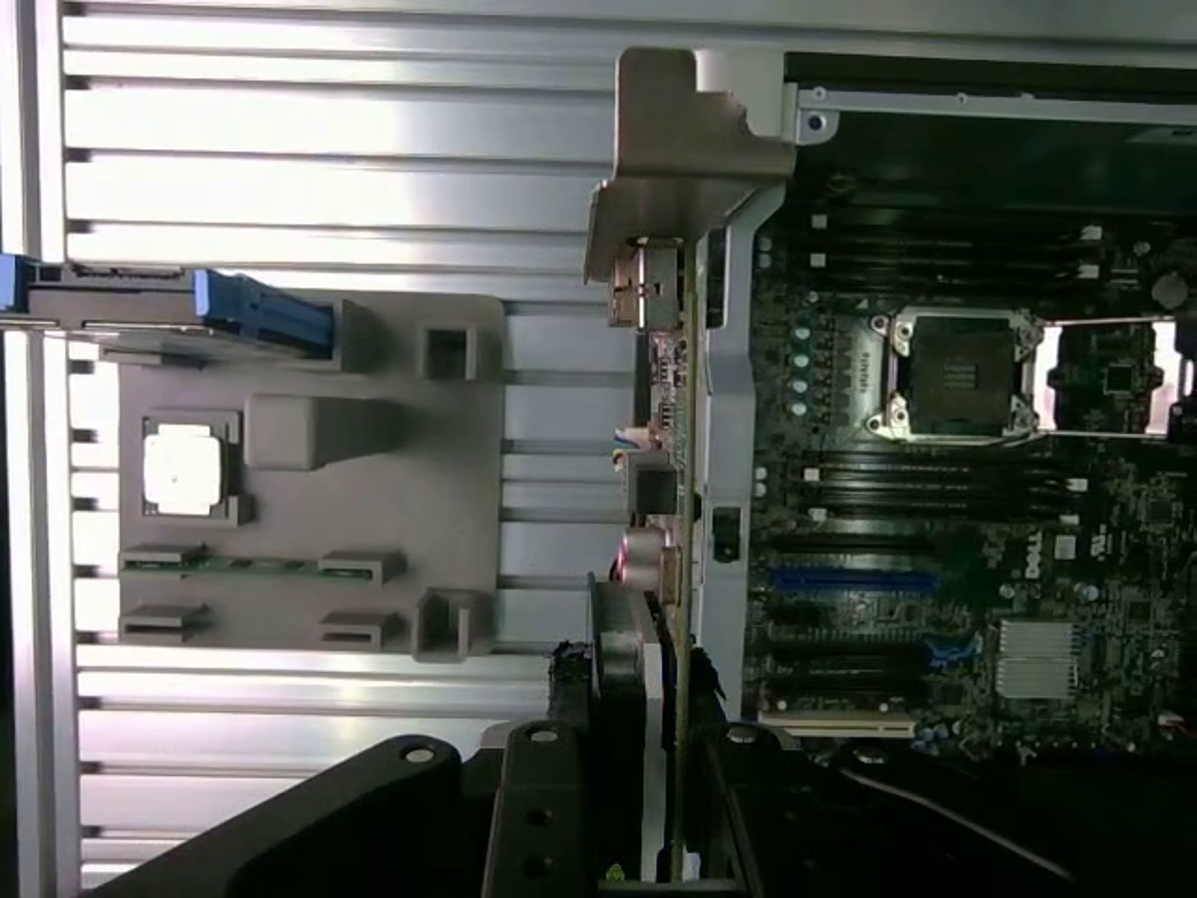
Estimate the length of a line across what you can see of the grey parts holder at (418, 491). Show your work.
True span ≈ 21.5 cm
Edge pixels: (124, 477), (500, 477)
Span in the image = 500 - 124 = 376 px
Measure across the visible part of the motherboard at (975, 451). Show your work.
True span ≈ 30.8 cm
Edge pixels: (969, 756), (980, 210)
Span in the image = √((980 - 969)² + (756 - 210)²) = 546 px
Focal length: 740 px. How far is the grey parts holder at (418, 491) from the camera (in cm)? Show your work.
Distance = focal length · true span / span in the image = 740 · 21.5 / 376 = 42.3 cm
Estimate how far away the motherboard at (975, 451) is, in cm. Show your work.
Distance = focal length · true span / span in the image = 740 · 30.8 / 546 = 41.7 cm
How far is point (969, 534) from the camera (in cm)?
41.3
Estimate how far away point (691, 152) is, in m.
0.10
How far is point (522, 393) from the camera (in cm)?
42.7
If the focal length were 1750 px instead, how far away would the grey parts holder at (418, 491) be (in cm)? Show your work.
Distance = focal length · true span / span in the image = 1750 · 21.5 / 376 = 100.1 cm
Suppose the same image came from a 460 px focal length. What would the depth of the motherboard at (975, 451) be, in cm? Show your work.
Distance = focal length · true span / span in the image = 460 · 30.8 / 546 = 25.9 cm
